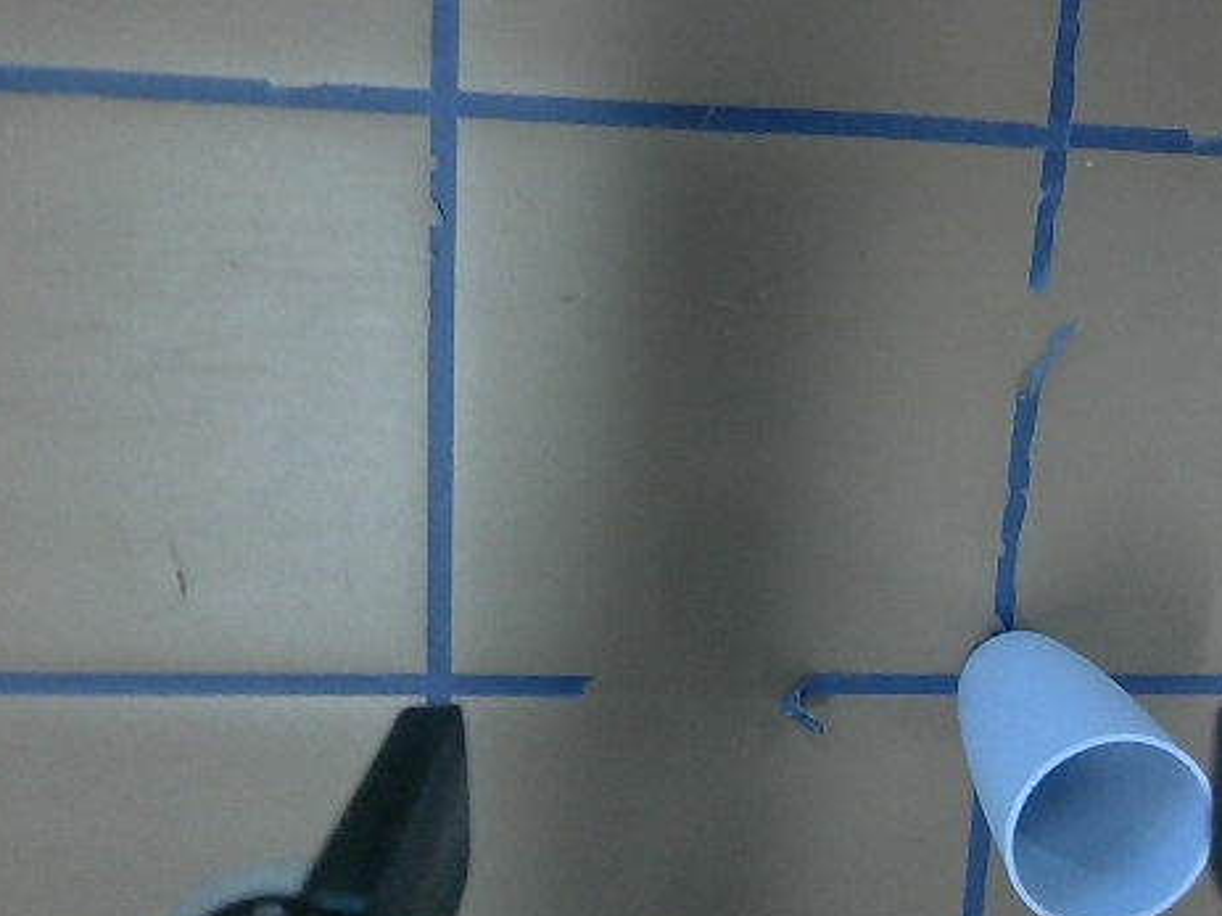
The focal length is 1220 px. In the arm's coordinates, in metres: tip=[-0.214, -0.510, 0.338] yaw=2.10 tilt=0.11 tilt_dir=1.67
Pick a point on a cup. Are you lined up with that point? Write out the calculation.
Cup: pixel (1059, 827)
Spot straight below the gripper: (680, 311)
Error right in the picture ~ 0.144 m
Error up in the picture ~ -0.204 m
Picture right, in the arm's axes = (cos(yaw), sin(yaw)) = (cos(2.10), sin(2.10)) = (-0.505, 0.863)
Picture up, in the arm's axes = (-sin(yaw), cos(yaw)) = (-0.863, -0.505)
Move = error right * picture right + error up * picture up = 0.144 * (-0.505, 0.863) + (-0.204) * (-0.863, -0.505) = (0.103, 0.227) m
New position = tip + move = (-0.214, -0.510) + (0.103, 0.227) = (-0.111, -0.283) m
Distance to move = sqrt(0.103**2 + 0.227**2) = 0.249 m
Lined up (within 0.02 m)? 0.249 >= 0.02, so no
